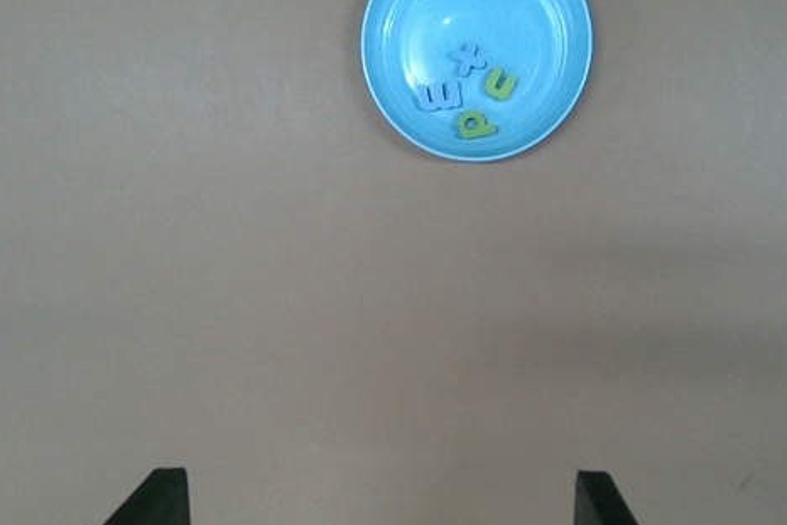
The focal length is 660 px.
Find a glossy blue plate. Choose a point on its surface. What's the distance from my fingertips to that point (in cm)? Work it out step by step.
Where the fingertips would meet: pixel (381, 507), depth ≈ 16.4 cm
Glossy blue plate: pixel (478, 29), depth ≈ 58.1 cm
Ahead = object depth - fingertip depth = 58.1 - 16.4 = 41.7 cm
Right of the fingertips ≈ 6.0 cm
Down from the fingertips ≈ -26.8 cm
Distance = sqrt(ahead^2 + right^2 + down^2) = sqrt(41.7^2 + 6.0^2 + (-26.8)^2) = 49.9 cm
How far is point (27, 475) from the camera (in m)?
0.67
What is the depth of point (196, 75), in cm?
59.9
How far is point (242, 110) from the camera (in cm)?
60.3
